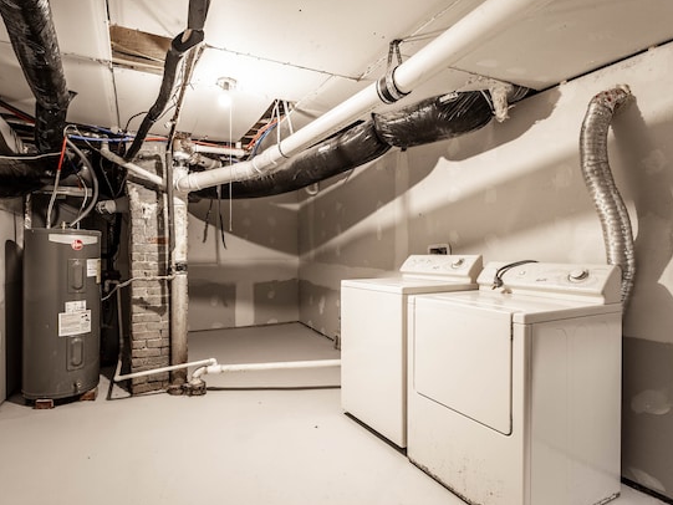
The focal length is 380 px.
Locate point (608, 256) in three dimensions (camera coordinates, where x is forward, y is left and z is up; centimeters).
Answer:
(177, -121, -2)

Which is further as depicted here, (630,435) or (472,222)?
(472,222)

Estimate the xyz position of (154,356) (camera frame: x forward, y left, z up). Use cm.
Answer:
(283, 139, -79)

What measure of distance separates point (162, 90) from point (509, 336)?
74.8 inches

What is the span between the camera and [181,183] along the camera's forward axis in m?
2.89

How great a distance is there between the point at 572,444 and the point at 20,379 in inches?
142

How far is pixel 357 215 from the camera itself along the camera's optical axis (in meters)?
4.08

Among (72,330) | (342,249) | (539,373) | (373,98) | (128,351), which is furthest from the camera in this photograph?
(342,249)

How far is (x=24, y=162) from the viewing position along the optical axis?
2.54 meters

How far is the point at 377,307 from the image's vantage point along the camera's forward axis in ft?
7.17

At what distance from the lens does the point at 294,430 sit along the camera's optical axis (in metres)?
2.25

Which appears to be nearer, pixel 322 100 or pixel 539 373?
pixel 539 373

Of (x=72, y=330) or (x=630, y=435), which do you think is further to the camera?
(x=72, y=330)

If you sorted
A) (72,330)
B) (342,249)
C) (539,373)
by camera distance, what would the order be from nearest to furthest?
(539,373), (72,330), (342,249)

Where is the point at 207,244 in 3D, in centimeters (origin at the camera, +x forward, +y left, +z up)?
(493, 171, 11)

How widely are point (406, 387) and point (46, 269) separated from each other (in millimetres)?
2421

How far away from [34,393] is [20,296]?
826 mm

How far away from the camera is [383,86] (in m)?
1.71

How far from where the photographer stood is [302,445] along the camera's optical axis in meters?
2.08

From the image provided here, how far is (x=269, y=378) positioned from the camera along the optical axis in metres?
3.13

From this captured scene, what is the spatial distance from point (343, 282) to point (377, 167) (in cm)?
166

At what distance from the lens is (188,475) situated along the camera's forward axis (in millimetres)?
1772

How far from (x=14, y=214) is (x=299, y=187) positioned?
2.22 meters
